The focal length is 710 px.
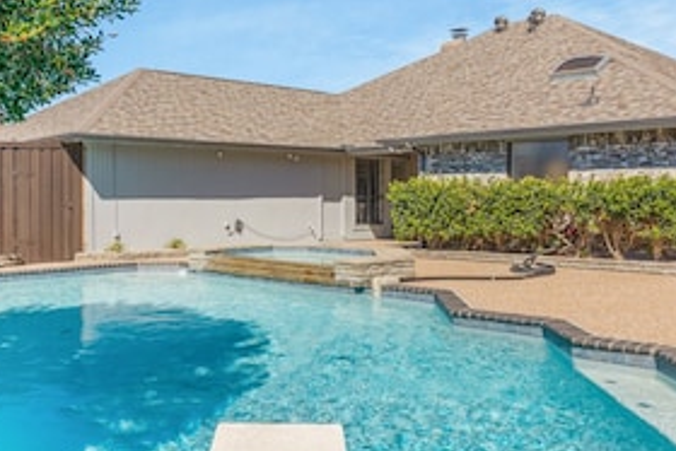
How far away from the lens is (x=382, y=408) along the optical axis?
683 centimetres

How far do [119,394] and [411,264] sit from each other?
7.75 meters

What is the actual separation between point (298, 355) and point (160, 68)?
14574 millimetres

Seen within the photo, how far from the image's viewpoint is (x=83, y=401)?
6939 millimetres

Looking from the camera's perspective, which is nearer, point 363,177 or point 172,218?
point 172,218

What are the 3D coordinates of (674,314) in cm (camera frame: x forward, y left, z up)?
(1033, -457, -121)

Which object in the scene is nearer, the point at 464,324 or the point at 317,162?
the point at 464,324

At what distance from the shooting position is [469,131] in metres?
18.3

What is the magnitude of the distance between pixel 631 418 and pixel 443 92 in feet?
51.6

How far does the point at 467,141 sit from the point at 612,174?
3.61 m

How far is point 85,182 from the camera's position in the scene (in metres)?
16.5

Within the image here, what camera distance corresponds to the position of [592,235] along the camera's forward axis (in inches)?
647

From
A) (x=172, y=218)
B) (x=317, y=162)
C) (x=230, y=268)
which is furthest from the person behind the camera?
(x=317, y=162)

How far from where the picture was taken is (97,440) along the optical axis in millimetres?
5951

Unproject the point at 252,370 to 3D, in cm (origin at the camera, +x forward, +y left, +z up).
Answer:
(807, 99, -163)

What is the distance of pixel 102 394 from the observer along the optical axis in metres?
7.18

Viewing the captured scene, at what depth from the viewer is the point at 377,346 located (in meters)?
9.24

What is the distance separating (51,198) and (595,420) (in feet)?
42.8

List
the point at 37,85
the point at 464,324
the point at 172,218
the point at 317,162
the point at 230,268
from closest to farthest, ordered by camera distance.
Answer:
the point at 37,85, the point at 464,324, the point at 230,268, the point at 172,218, the point at 317,162

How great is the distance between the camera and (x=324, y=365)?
8.32 metres

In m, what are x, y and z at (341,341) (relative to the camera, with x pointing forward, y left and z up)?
(9.50, -0.01, -1.52)

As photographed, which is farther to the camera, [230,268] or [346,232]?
[346,232]

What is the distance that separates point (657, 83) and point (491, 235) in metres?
5.01
